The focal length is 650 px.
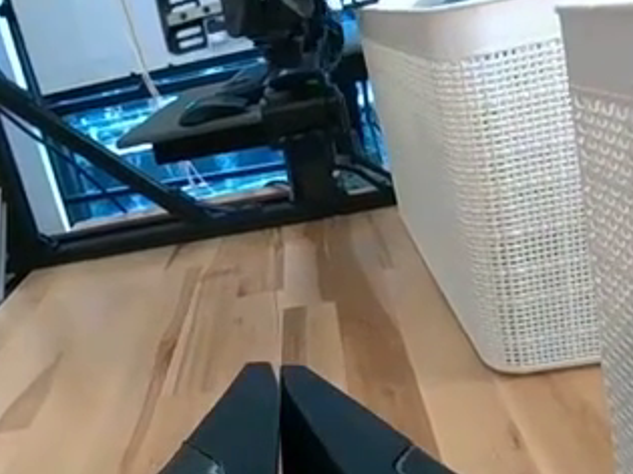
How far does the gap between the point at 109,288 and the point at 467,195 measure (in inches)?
16.71

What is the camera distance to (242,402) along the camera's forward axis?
0.284 feet

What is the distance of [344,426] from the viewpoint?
0.080 m

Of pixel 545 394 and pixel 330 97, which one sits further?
pixel 330 97

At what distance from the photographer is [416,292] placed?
0.556 m

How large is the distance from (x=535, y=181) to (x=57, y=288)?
1.730 ft

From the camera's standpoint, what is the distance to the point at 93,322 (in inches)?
23.66

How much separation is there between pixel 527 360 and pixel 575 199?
0.100 metres

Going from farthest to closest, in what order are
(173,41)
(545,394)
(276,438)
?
1. (173,41)
2. (545,394)
3. (276,438)

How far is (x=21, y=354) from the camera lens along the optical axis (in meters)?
0.558

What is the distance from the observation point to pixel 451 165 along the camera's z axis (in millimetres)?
409

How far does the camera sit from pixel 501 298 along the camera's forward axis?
41.8 centimetres

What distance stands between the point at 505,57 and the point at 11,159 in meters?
0.600

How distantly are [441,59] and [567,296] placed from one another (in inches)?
6.39

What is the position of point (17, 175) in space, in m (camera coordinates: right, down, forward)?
(-0.362, -0.075, 0.757)

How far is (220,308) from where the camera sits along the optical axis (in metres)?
0.587

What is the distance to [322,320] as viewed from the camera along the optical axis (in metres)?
0.534

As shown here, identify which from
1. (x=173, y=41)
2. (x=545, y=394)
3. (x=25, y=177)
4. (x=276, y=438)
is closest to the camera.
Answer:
(x=276, y=438)

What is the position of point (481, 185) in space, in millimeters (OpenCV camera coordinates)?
(93, -29, 397)

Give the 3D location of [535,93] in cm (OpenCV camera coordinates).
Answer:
(11.6, -7.7, 37.9)

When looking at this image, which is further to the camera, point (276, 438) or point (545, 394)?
point (545, 394)

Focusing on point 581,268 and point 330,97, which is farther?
point 330,97

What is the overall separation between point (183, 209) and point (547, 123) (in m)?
0.487
